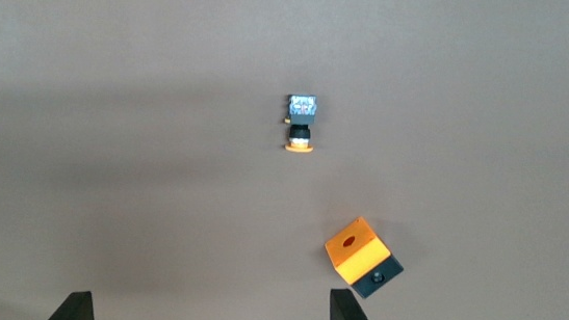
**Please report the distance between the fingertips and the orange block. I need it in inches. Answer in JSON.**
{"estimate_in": 16.7}

